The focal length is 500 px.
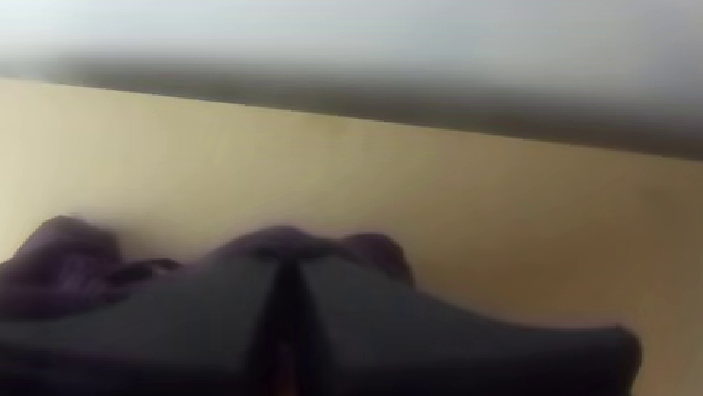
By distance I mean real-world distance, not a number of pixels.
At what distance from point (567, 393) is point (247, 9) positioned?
1.797ft

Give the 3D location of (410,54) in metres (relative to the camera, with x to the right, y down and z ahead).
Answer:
(0.065, -0.151, 0.514)

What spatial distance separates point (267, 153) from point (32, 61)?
671mm

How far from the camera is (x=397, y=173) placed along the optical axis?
0.420m

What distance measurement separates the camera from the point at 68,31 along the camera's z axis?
0.666 meters

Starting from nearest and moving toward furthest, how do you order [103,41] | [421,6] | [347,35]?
[421,6] → [347,35] → [103,41]

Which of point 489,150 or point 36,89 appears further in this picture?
point 36,89

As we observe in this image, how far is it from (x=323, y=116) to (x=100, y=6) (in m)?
0.392

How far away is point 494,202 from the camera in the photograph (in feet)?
1.283

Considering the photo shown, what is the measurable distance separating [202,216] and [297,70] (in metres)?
0.246

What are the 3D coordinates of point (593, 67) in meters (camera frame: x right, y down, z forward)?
(0.247, -0.122, 0.448)

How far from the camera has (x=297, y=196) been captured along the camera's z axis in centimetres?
42.6

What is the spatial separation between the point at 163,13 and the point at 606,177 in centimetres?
53.7

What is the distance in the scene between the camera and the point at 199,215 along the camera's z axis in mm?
435

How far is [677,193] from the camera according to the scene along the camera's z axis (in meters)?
0.358

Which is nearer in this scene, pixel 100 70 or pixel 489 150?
pixel 489 150

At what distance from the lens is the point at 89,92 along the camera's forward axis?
54.9 centimetres

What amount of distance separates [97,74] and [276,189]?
20.83 inches

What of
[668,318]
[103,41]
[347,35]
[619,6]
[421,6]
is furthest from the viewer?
[103,41]

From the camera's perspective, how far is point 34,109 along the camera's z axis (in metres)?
0.555

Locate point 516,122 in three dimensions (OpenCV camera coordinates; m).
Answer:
(0.193, -0.082, 0.552)

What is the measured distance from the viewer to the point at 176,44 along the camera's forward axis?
0.618 meters

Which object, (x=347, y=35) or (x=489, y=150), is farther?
(x=347, y=35)
